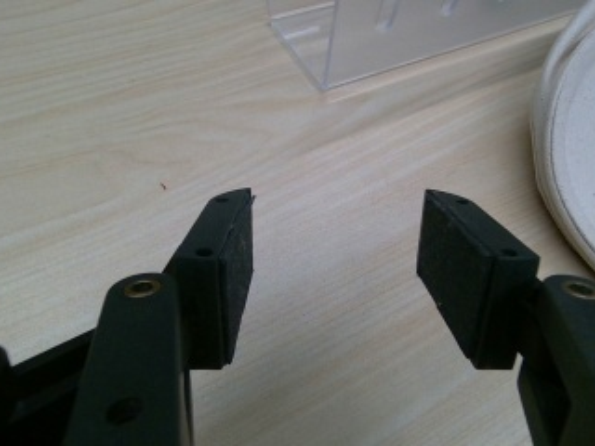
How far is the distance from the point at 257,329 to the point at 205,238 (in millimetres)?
67

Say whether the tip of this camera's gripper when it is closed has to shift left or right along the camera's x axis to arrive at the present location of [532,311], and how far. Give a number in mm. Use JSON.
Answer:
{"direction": "right", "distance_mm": 30}

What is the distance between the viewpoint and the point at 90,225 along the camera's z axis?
0.156 metres

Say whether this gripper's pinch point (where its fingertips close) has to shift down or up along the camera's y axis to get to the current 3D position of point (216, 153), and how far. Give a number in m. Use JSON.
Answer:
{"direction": "up", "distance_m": 0.033}

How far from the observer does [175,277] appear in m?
0.076

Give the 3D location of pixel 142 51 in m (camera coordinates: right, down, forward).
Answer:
(-0.080, -0.089, 0.211)

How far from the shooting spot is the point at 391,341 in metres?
0.141

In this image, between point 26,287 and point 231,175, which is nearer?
point 26,287

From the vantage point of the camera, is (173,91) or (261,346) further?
(173,91)

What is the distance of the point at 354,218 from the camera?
0.547 feet

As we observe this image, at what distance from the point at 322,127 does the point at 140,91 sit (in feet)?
0.292

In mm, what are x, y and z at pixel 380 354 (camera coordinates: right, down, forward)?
(29, 45, 139)

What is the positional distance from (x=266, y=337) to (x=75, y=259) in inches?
2.97

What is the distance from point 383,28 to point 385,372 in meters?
0.152

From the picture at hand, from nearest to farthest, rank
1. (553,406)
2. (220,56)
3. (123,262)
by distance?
(553,406) < (123,262) < (220,56)

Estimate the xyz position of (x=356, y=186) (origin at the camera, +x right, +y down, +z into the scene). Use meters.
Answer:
(0.025, -0.016, 0.175)

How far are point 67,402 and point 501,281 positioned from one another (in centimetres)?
7.7

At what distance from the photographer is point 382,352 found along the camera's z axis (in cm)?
13.9

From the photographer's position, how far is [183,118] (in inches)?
7.42

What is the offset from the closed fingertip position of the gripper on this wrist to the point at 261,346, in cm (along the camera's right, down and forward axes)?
(-2.6, 4.0, 2.6)

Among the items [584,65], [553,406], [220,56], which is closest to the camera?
[553,406]

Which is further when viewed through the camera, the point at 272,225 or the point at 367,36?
the point at 367,36

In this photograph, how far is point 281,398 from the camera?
5.09 inches

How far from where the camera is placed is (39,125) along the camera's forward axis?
180mm

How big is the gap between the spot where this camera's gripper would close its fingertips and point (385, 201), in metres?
0.067

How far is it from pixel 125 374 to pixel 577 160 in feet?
0.598

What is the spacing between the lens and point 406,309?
148 mm
